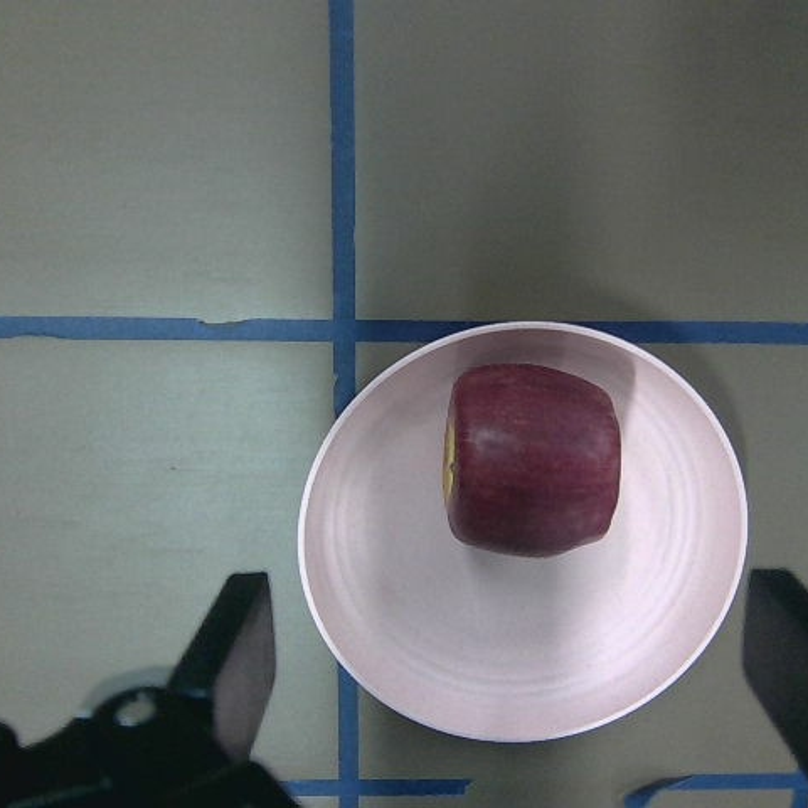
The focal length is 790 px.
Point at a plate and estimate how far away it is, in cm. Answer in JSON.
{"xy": [490, 647], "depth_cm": 38.1}
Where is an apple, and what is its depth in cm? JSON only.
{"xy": [531, 438], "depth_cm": 28.3}
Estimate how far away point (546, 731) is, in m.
0.374
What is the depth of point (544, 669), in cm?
38.3
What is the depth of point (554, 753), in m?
0.406
